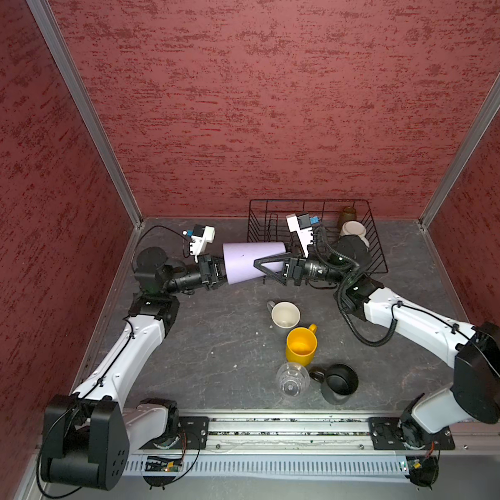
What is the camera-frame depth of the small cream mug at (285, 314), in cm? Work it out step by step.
Physical size ≈ 9.1 cm
Edges: (269, 314), (301, 314)
Size in the image = 301 - 269 = 32 px
Focal length ≈ 300 px
Distance from the camera = focal length × physical size / size in the image = 300 × 9.1 / 32 = 85.3 cm
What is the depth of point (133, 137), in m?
0.997
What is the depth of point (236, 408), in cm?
79.7
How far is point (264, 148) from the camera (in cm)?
101.3
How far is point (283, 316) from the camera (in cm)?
91.3
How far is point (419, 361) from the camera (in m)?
0.881
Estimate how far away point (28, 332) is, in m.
0.707
